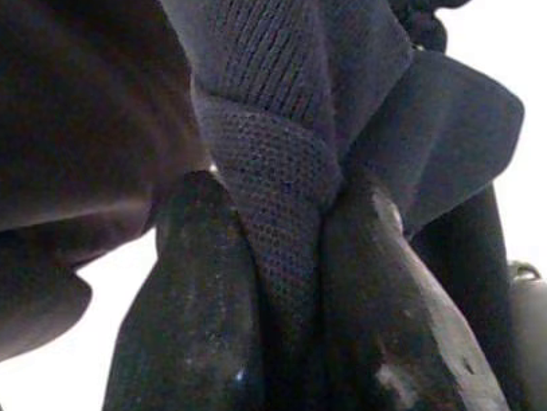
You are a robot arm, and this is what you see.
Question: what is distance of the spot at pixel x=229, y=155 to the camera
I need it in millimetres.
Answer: It's roughly 71 millimetres from the lens.

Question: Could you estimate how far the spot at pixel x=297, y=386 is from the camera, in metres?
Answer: About 0.067 metres from the camera.

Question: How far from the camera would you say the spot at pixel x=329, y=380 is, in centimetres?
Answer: Roughly 6.5 centimetres from the viewpoint.

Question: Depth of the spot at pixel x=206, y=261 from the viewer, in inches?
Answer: Approximately 2.5 inches.

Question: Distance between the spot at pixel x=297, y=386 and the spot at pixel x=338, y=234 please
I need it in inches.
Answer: The distance is about 0.7 inches.

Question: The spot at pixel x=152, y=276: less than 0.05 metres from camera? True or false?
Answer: False.

